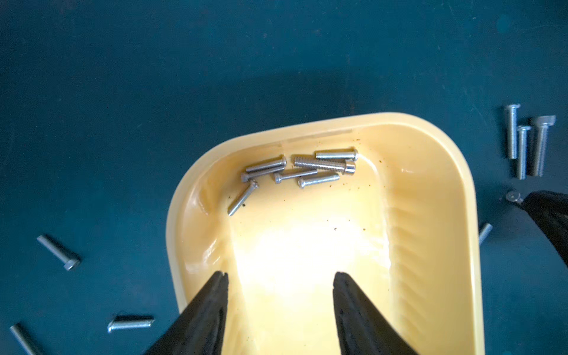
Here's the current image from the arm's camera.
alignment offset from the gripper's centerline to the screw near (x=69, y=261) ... 17.2 cm to the left, then 4.5 cm down
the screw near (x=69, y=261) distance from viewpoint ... 16.1 cm
